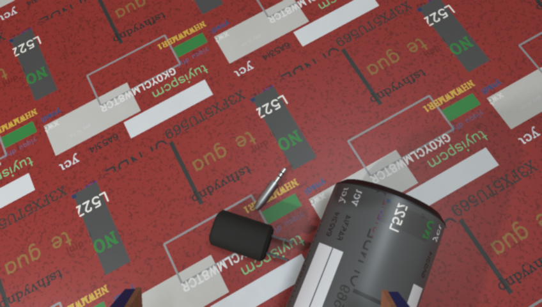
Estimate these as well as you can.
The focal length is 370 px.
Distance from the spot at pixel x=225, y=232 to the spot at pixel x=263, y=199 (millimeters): 41
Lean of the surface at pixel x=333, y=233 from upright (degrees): 42
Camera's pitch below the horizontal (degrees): 75
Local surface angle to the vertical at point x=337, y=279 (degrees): 62
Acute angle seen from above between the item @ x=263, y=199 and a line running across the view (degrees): 54
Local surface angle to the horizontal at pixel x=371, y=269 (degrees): 6
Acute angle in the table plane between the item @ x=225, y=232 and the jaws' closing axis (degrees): 17
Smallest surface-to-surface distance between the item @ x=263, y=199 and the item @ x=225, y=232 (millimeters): 9
